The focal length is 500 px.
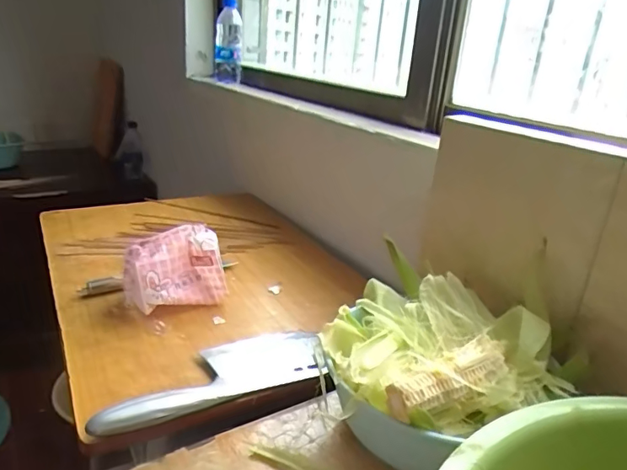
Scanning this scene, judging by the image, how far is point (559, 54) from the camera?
2.447 feet

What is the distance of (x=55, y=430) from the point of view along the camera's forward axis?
3.385 feet

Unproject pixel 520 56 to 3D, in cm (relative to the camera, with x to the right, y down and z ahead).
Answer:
(32.6, -28.1, 78.2)

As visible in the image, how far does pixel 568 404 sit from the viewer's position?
0.301 metres

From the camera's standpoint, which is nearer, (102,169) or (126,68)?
(126,68)

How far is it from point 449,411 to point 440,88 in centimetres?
39.0

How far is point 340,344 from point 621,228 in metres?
0.230

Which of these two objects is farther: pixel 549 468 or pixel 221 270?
pixel 221 270

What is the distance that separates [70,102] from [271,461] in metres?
0.973

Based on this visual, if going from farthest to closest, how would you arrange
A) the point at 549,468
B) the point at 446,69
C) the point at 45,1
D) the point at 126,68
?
the point at 126,68 → the point at 45,1 → the point at 446,69 → the point at 549,468

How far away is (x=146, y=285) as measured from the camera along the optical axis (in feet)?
1.632

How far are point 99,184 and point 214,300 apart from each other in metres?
0.623

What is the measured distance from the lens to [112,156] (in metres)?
1.072

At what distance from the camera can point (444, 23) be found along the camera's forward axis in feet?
1.774

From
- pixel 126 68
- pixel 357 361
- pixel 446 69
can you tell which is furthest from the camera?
pixel 126 68

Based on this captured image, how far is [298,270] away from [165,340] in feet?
0.673

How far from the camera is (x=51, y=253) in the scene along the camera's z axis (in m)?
0.601

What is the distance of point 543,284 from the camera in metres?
0.436

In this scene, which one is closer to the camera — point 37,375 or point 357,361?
point 357,361

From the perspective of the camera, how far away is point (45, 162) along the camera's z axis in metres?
1.012

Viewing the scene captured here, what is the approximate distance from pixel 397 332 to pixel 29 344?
41.67 inches

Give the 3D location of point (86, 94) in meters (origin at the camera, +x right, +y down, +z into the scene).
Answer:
(-0.477, -0.294, 1.041)

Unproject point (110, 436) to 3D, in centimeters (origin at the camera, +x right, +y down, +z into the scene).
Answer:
(-15.5, 15.4, 37.9)
